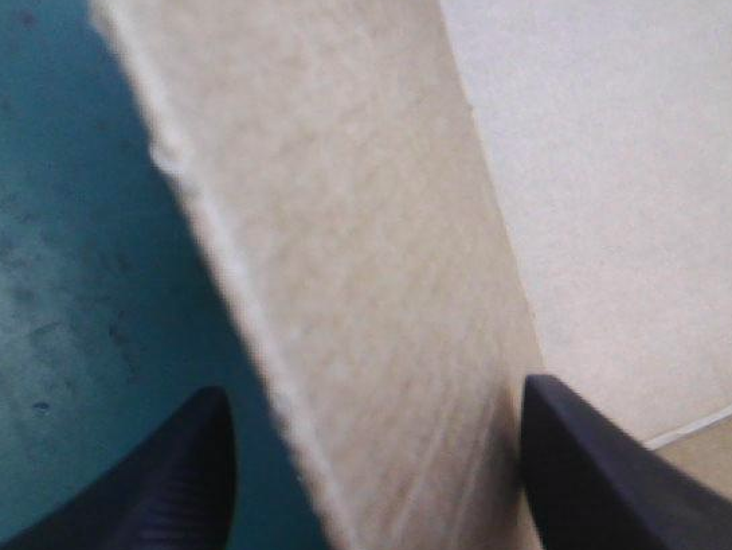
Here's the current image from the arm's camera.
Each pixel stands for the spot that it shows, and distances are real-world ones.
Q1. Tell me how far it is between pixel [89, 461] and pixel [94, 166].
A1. 78 mm

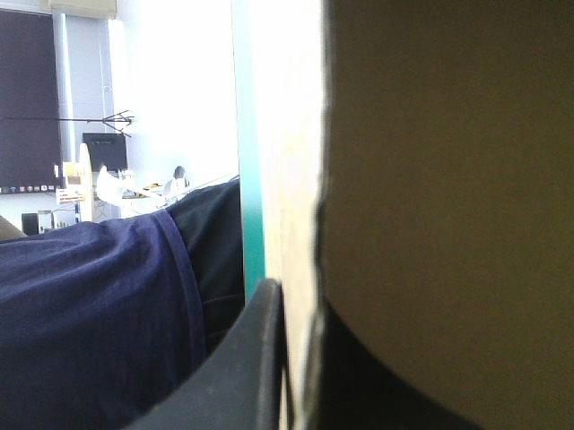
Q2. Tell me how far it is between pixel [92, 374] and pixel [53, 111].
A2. 3848 mm

